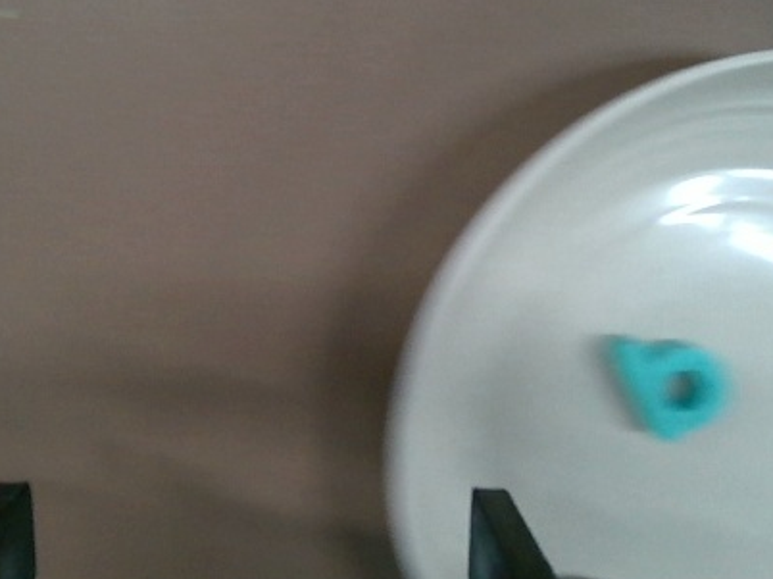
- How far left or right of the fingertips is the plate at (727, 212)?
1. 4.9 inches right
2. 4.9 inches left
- 1.
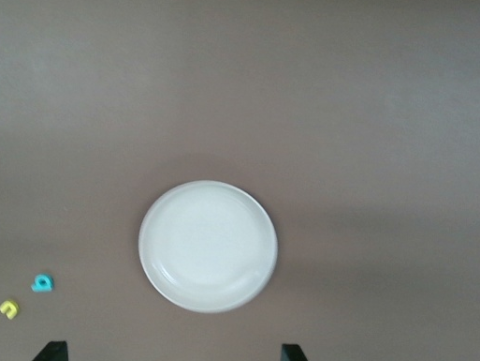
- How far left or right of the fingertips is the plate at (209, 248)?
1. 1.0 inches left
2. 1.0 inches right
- 2.
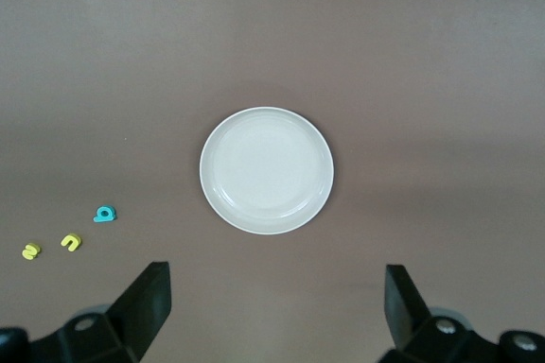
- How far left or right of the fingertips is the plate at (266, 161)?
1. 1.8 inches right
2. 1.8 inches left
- 2.
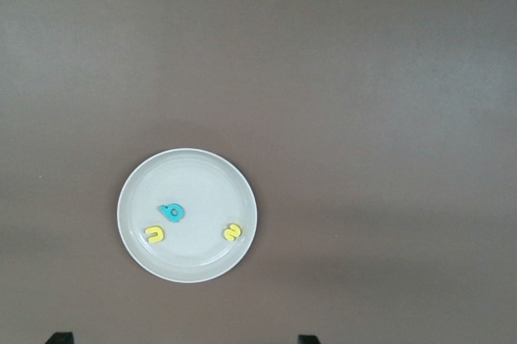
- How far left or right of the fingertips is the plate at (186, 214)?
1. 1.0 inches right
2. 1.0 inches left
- 2.
